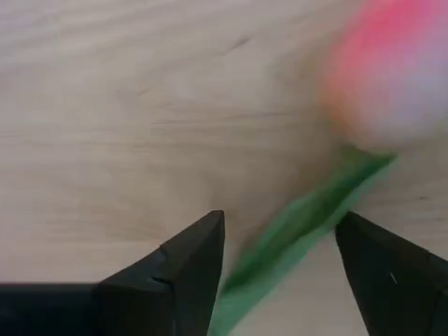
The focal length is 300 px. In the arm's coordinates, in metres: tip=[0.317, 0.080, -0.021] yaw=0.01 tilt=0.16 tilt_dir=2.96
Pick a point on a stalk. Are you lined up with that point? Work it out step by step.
Stalk: at (303, 224)
Going straight down, the gripper lands at: (284, 220)
Error right in the picture ≈ 0.006 m
Error up in the picture ≈ 0.006 m
Picture right, in the arm's axes = (cos(yaw), sin(yaw)) = (cos(0.01), sin(0.01)) = (1.000, 0.010)
Picture up, in the arm's axes = (-sin(yaw), cos(yaw)) = (-0.010, 1.000)
Move = error right * picture right + error up * picture up = 0.006 * (1.000, 0.010) + 0.006 * (-0.010, 1.000) = (0.006, 0.006) m
New position = tip + move = (0.317, 0.080) + (0.006, 0.006) = (0.323, 0.086) m
Length of the move = sqrt(0.006^2 + 0.006^2) = 0.008 m
Lined up (within 0.02 m)? 0.008 < 0.02, so yes
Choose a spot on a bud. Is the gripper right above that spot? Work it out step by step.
Bud: at (413, 65)
Going straight down, the gripper lands at: (284, 220)
Error right in the picture ≈ 0.032 m
Error up in the picture ≈ 0.054 m
Picture right, in the arm's axes = (cos(yaw), sin(yaw)) = (cos(0.01), sin(0.01)) = (1.000, 0.010)
Picture up, in the arm's axes = (-sin(yaw), cos(yaw)) = (-0.010, 1.000)
Move = error right * picture right + error up * picture up = 0.032 * (1.000, 0.010) + 0.054 * (-0.010, 1.000) = (0.031, 0.054) m
New position = tip + move = (0.317, 0.080) + (0.031, 0.054) = (0.348, 0.134) m
Length of the move = sqrt(0.031^2 + 0.054^2) = 0.062 m
Lined up (within 0.02 m)? 0.062 >= 0.02, so no
